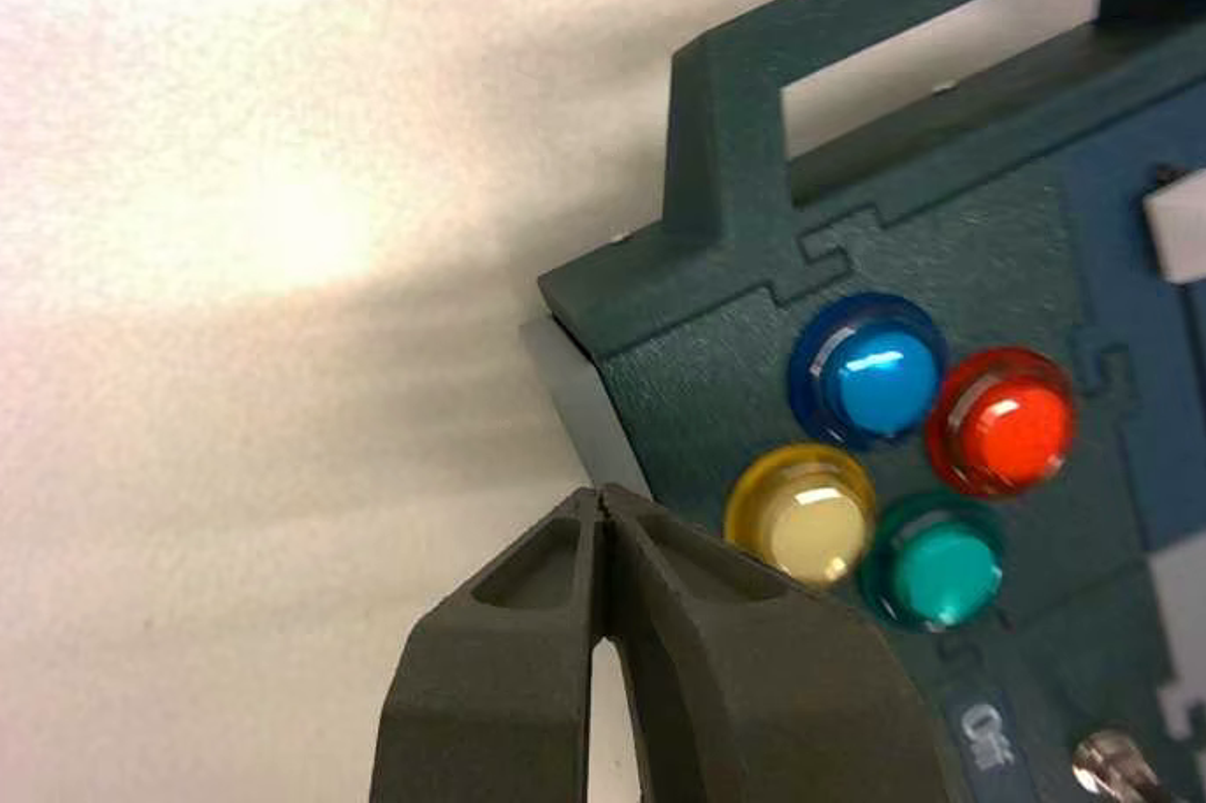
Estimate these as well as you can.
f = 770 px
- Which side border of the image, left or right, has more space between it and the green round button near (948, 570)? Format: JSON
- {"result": "left"}
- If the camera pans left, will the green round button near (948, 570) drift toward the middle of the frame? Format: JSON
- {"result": "no"}
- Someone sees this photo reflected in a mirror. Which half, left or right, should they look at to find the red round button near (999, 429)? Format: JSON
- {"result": "left"}
